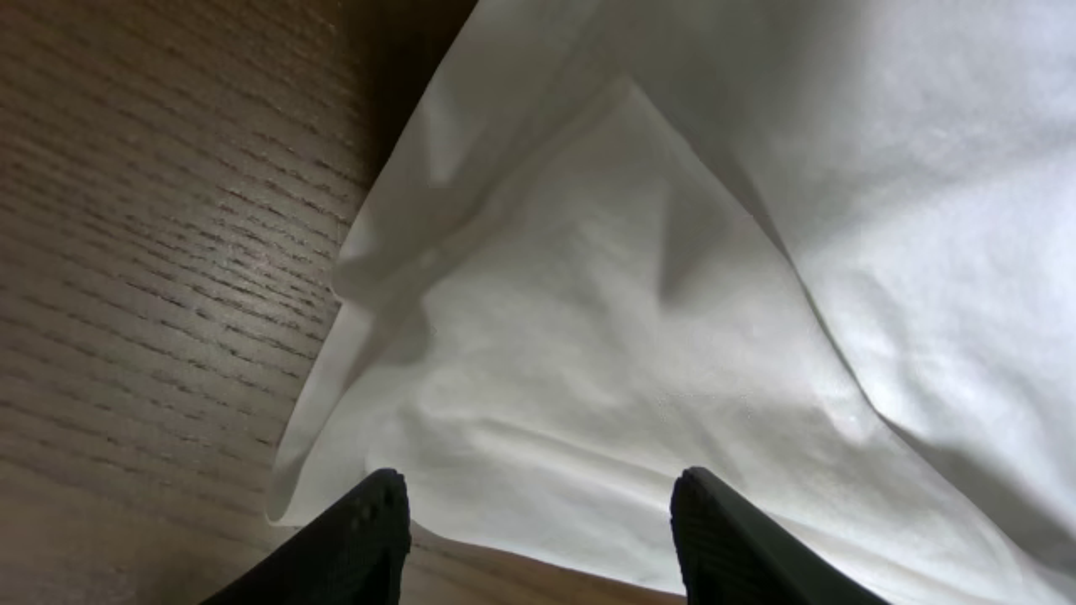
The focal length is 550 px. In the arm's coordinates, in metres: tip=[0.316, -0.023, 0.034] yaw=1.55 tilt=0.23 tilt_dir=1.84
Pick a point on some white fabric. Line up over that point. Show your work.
White fabric: at (708, 257)
Spot straight below the gripper: (498, 371)
Offset right in the image ≈ 0.053 m
Offset up in the image ≈ 0.027 m
Image right, in the arm's axes = (cos(yaw), sin(yaw)) = (cos(1.55), sin(1.55)) = (0.021, 1.000)
Image up, in the arm's axes = (-sin(yaw), cos(yaw)) = (-1.000, 0.021)
Move = offset right · image right + offset up · image up = 0.053 · (0.021, 1.000) + 0.027 · (-1.000, 0.021) = (-0.026, 0.054) m
New position = tip + move = (0.316, -0.023) + (-0.026, 0.054) = (0.290, 0.031) m
Distance to move = √((-0.026)² + 0.054²) = 0.060 m
Lined up to begin with (within 0.02 m)? 0.060 ≥ 0.02, so no
